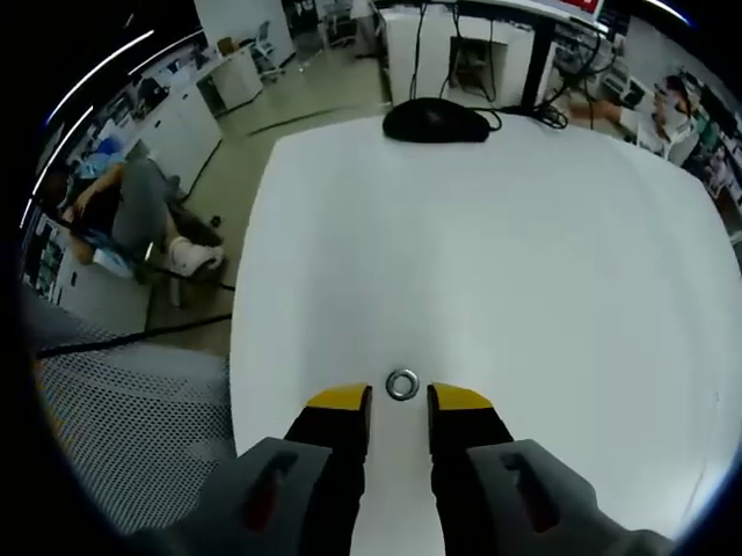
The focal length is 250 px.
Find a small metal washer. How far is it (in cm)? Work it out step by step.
Position in the image: (402, 373)
Opposite edges: (386, 385), (419, 385)
Size in the image = 419 - 386 = 33 px
Real size ≈ 1.9 cm
Depth = focal length * real size / size in the image = 250 * 1.9 / 33 = 14.4 cm
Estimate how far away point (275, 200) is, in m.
0.210
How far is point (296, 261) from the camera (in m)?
0.178
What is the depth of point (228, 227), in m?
1.247
